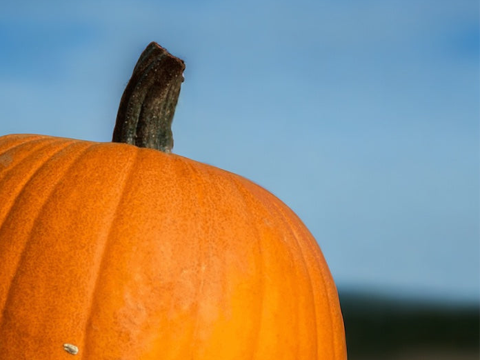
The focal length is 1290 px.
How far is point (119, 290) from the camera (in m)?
0.724
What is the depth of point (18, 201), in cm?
75.8
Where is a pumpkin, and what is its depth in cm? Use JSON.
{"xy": [100, 354], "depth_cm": 72.0}
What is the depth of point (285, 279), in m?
0.769
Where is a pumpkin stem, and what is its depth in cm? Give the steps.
Position in the image: (150, 101)
Opposite edges: (139, 146), (163, 47)
Apparent size = √((163 - 139)² + (146 - 47)²) = 102 px
True size ≈ 6.4 cm
Depth = focal length × true size / apparent size = 1290 × 6.4 / 102 = 80.9 cm
